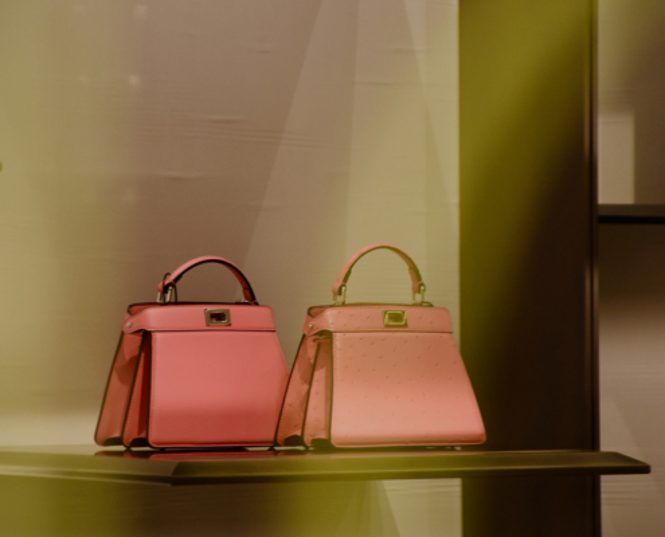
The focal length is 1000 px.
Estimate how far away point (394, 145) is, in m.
1.328
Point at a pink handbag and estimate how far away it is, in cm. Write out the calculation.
Position in the image: (379, 373)
Endpoints: (293, 368), (470, 384)
Size in pixels = √((470 − 293)² + (384 − 368)²) = 178 px
Physical size ≈ 19.3 cm
Depth = focal length × physical size / size in pixels = 1000 × 19.3 / 178 = 108.4 cm
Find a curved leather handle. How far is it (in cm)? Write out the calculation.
Position in the image: (208, 259)
Endpoints: (171, 273), (246, 278)
Size in pixels = √((246 − 171)² + (278 − 273)²) = 75 px
Physical size ≈ 8.5 cm
Depth = focal length × physical size / size in pixels = 1000 × 8.5 / 75 = 113.3 cm
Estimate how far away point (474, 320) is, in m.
1.263
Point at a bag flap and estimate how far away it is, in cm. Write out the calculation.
Position in the image: (200, 318)
Endpoints: (125, 320), (273, 317)
Size in pixels = √((273 − 125)² + (320 − 317)²) = 148 px
Physical size ≈ 16.0 cm
Depth = focal length × physical size / size in pixels = 1000 × 16.0 / 148 = 108.1 cm
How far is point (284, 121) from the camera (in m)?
1.300
